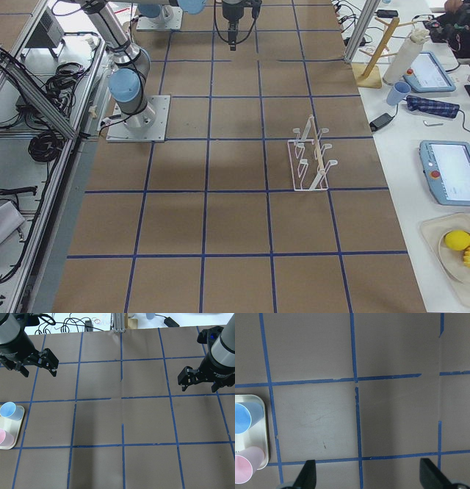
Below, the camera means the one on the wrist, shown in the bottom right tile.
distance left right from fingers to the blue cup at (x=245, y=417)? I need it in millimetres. 315 mm left to line up with the blue cup at (x=245, y=417).
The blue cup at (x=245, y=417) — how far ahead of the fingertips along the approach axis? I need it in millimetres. The blue cup at (x=245, y=417) is 310 mm ahead.
